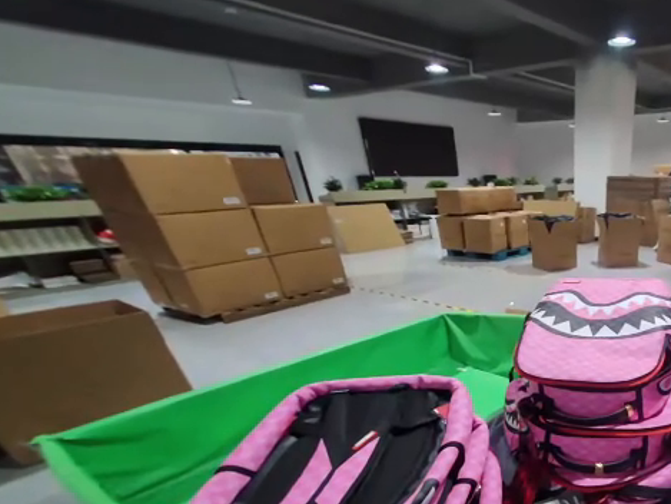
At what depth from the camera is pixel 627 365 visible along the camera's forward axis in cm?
66.2

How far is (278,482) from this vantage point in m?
0.709

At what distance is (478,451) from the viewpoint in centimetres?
69.2

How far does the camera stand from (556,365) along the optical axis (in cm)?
72.4

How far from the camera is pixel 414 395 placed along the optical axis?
806 millimetres

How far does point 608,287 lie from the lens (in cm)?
91.5

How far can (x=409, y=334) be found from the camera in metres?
2.668

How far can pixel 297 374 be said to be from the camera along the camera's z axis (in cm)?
251.3

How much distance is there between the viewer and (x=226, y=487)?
0.730 m
